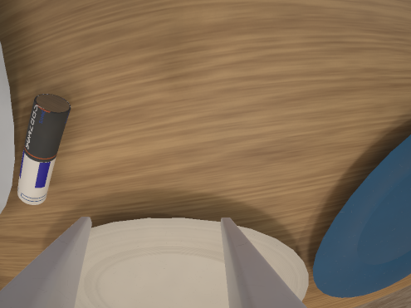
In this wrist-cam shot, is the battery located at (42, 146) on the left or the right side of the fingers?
Left, I think.
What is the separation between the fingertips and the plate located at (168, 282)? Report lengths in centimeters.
15.0 cm away.
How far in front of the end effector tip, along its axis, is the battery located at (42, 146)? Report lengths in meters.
0.046 m from the fingertips.
